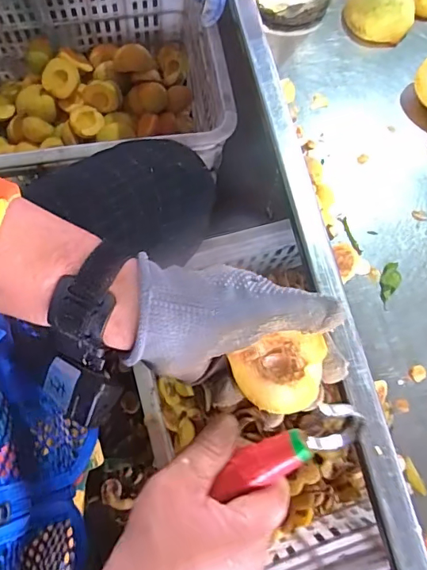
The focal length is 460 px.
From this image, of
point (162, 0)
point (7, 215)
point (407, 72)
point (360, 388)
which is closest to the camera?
point (7, 215)

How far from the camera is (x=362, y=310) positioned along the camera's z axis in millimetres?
400

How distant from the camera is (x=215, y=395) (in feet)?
0.977

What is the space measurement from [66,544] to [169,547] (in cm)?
13.3

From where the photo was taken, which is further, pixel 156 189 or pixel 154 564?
pixel 156 189

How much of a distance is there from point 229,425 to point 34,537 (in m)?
0.141

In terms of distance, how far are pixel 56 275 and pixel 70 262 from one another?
0.011m

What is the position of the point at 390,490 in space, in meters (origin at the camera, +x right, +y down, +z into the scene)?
(0.109, 0.125, 0.320)

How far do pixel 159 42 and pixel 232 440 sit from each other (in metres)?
0.794

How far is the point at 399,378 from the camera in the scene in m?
0.388

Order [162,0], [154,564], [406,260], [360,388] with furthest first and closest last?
[162,0], [406,260], [360,388], [154,564]

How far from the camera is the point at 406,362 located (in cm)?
39.2

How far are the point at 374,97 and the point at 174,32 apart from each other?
50.8cm

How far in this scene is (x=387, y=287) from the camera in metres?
0.401

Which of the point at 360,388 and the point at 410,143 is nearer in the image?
the point at 360,388

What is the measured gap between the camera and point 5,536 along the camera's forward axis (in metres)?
0.234

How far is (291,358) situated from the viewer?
294 mm

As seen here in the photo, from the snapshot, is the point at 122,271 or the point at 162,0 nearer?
the point at 122,271

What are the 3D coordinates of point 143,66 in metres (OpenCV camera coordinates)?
(-0.120, -0.375, 0.744)

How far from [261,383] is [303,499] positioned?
33.2 centimetres

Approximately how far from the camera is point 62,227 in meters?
0.271

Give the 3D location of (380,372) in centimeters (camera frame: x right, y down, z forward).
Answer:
(13.0, 6.6, 38.9)

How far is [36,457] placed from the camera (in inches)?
12.48
